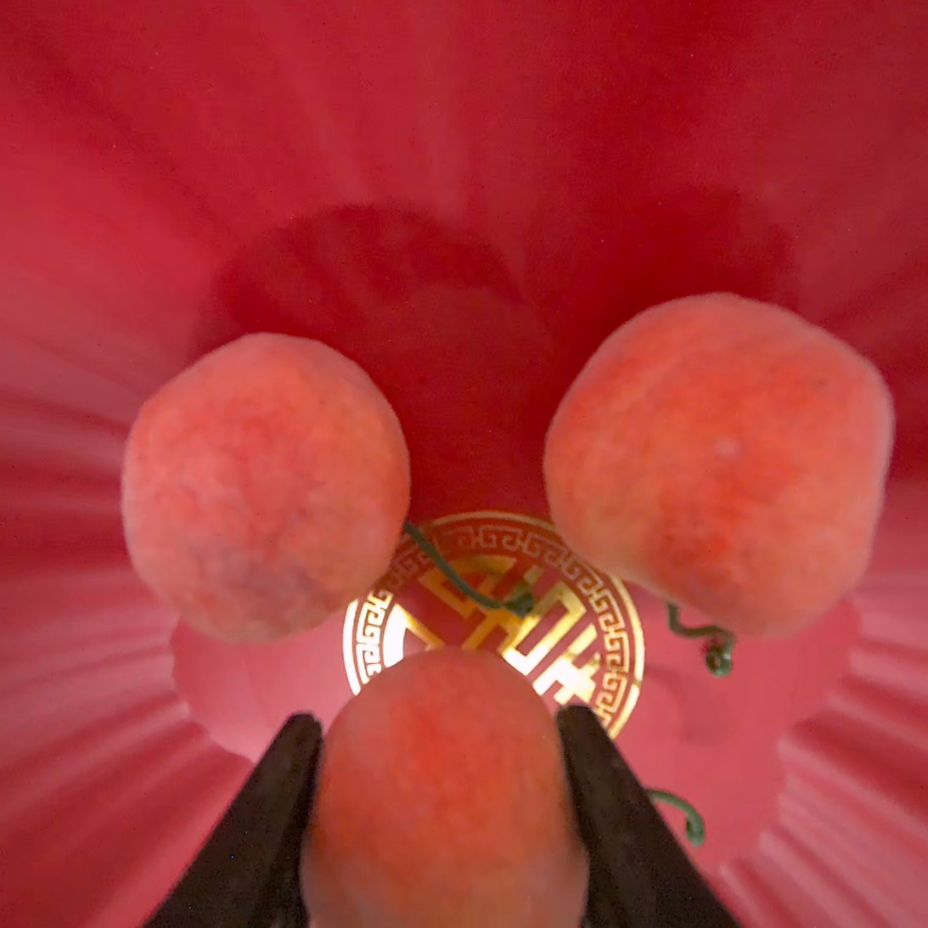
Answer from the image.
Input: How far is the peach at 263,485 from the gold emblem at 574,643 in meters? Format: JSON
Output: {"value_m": 0.073}
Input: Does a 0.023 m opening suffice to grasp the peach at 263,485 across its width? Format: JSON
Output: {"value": false}
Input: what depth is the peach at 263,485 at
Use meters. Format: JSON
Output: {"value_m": 0.070}
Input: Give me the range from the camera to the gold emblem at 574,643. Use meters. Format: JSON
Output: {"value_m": 0.113}
